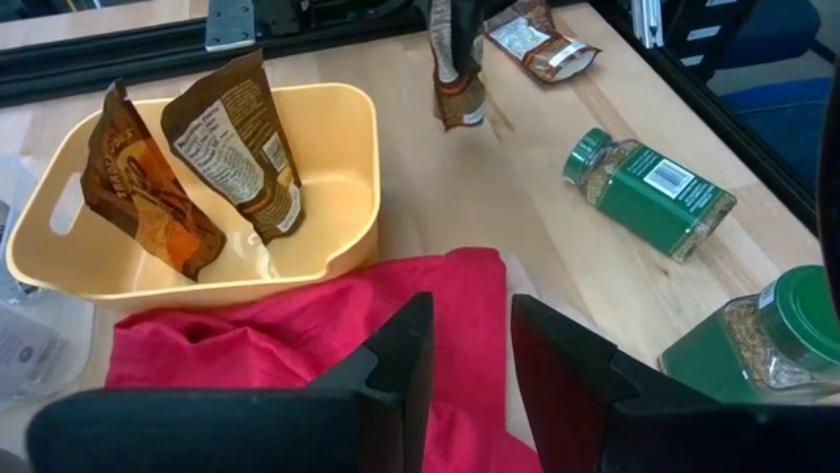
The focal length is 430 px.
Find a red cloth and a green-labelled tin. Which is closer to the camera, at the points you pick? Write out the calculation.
Red cloth: at (264, 343), depth ~ 25.2 cm
Green-labelled tin: at (666, 204), depth ~ 28.1 cm
Comparison: 25.2 < 28.1
Closer to the camera: red cloth
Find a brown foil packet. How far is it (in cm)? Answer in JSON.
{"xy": [460, 87], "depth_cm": 31.2}
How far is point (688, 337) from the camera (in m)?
0.23
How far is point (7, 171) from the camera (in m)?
0.28
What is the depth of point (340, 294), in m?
0.25
